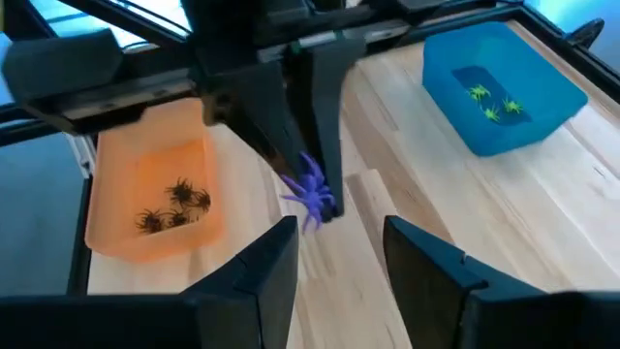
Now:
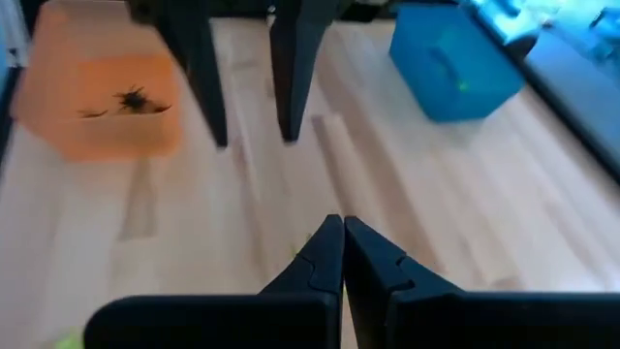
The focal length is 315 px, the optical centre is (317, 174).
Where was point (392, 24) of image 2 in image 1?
[420, 50]
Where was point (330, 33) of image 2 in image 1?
[355, 73]
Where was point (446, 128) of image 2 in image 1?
[497, 163]
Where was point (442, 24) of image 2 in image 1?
[478, 41]
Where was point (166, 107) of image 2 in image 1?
[209, 194]
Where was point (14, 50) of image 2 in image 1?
[87, 164]
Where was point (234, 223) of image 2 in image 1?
hidden
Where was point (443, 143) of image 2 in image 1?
[495, 183]
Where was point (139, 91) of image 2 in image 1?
[184, 182]
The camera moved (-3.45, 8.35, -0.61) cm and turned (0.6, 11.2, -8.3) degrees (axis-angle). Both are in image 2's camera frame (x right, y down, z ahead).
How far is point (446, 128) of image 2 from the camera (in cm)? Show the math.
Same point in image 1: (497, 163)
Lens distortion: small
Without the rotation = (497, 163) rotated by (-0.6, -11.2, 8.3) degrees = (422, 187)
Disparity in y = 187 − 128 = 59 px
Pixels from centre = 187 − 174 = 13 px
Depth = (focal length × move down − pixels from centre × move ahead) / disparity = (315 × 8.35 − 13 × (-0.61)) / 59 = (2630.25 − (-7.93)) / 59 = 2638.18 / 59 = 44.7 cm
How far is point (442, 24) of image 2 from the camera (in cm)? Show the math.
Same point in image 1: (478, 41)
Lens distortion: small
Without the rotation = (478, 41) rotated by (-0.6, -11.2, 8.3) degrees = (422, 74)
Disparity in y = 74 − 24 = 50 px
Pixels from centre = 74 − 174 = -100 px
Depth = (focal length × move down − pixels from centre × move ahead) / disparity = (315 × 8.35 − (-100) × (-0.61)) / 50 = (2630.25 − 61) / 50 = 2569.25 / 50 = 51.4 cm
